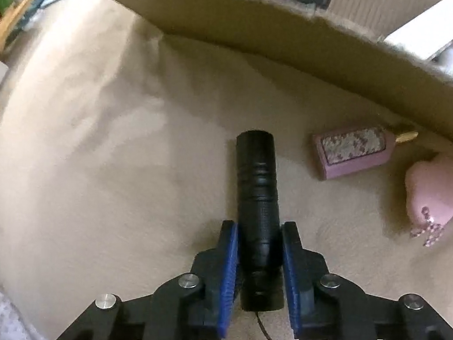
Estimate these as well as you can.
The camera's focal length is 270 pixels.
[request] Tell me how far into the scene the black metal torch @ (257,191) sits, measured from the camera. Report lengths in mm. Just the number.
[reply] 119
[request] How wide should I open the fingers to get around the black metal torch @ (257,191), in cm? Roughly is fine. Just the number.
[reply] 2
